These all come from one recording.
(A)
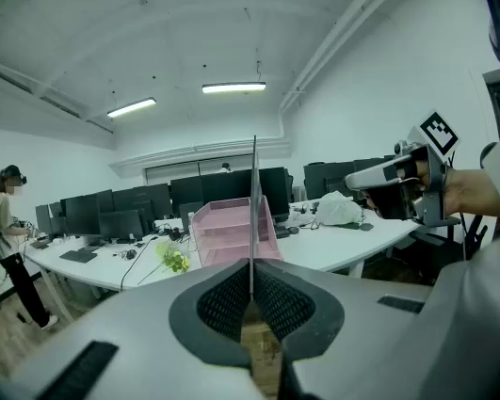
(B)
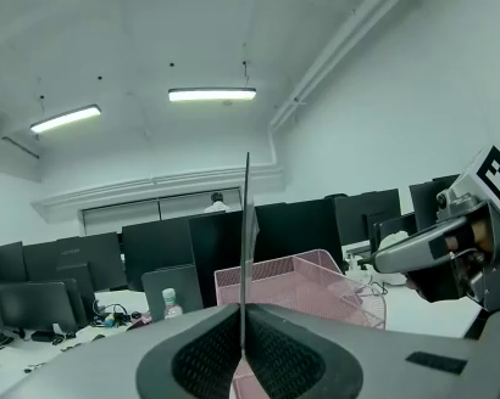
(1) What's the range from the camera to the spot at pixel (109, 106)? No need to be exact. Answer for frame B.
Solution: 2.4 m
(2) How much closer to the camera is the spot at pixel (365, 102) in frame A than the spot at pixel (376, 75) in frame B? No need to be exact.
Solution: 0.3 m
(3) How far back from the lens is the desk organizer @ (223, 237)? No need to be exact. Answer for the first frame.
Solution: 0.5 m
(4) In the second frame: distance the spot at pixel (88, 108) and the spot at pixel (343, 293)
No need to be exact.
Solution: 3.0 m
